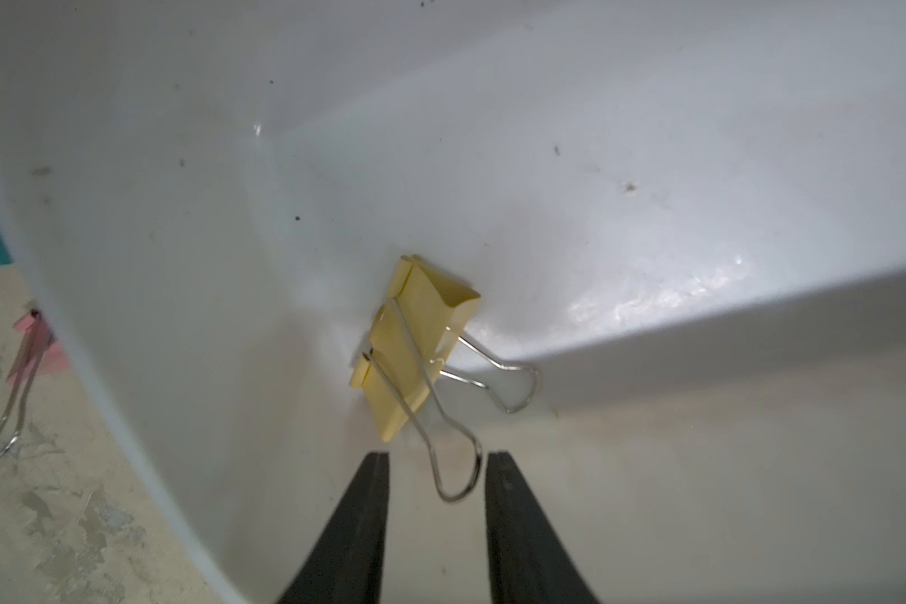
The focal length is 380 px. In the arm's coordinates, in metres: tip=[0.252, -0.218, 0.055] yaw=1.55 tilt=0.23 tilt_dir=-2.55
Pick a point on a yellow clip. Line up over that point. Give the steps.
Yellow clip: at (437, 302)
Spot straight below the gripper: (454, 383)
Error right in the picture ≈ -0.005 m
Error up in the picture ≈ 0.032 m
Picture right, in the arm's axes = (cos(yaw), sin(yaw)) = (cos(1.55), sin(1.55)) = (0.021, 1.000)
Picture up, in the arm's axes = (-sin(yaw), cos(yaw)) = (-1.000, 0.021)
Move = error right * picture right + error up * picture up = -0.005 * (0.021, 1.000) + 0.032 * (-1.000, 0.021) = (-0.032, -0.004) m
New position = tip + move = (0.252, -0.218) + (-0.032, -0.004) = (0.220, -0.222) m
Distance to move = sqrt((-0.032)^2 + (-0.004)^2) = 0.032 m
Lined up before moving (within 0.02 m)? 0.032 >= 0.02, so no
